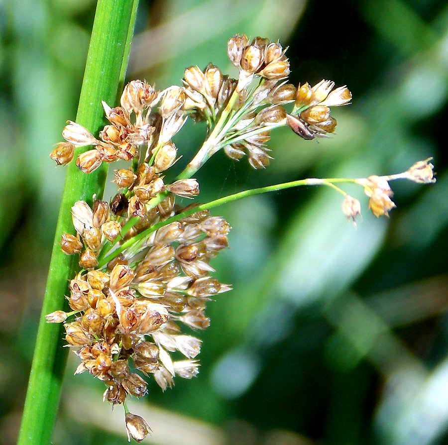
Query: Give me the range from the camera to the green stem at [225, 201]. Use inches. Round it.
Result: 2 inches
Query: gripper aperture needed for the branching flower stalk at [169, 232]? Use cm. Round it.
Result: 2 centimeters
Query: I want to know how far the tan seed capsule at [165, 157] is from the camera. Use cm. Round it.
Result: 5 centimeters
